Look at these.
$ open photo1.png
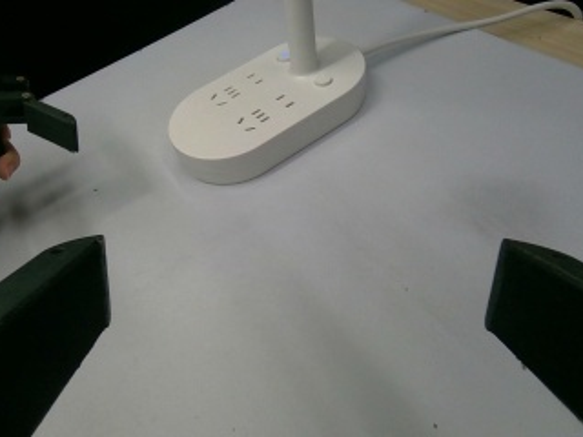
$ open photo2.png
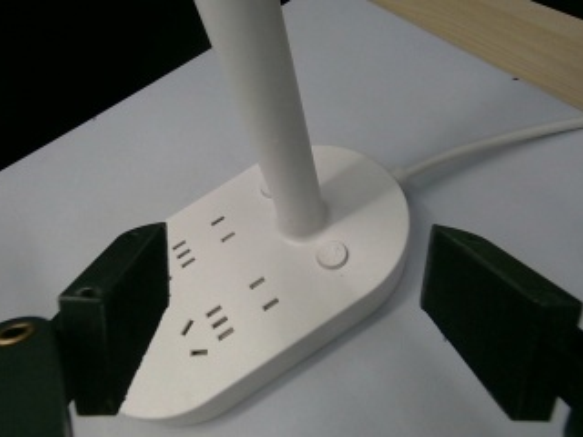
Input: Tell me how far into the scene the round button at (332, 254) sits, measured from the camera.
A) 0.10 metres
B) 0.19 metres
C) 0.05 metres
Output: B)
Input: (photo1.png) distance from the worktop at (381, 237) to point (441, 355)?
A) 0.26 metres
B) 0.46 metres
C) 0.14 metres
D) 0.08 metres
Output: D)
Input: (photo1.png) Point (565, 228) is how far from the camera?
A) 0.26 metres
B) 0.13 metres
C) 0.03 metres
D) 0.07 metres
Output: A)
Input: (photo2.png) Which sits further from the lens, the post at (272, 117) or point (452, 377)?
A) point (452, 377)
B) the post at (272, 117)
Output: A)
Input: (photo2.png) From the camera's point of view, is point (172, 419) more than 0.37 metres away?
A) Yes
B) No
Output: B)
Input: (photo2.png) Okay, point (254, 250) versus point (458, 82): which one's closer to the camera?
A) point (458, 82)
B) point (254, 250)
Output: B)
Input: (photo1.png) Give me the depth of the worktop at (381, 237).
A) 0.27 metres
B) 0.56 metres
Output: A)
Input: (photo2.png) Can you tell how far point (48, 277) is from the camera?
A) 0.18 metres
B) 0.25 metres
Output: B)
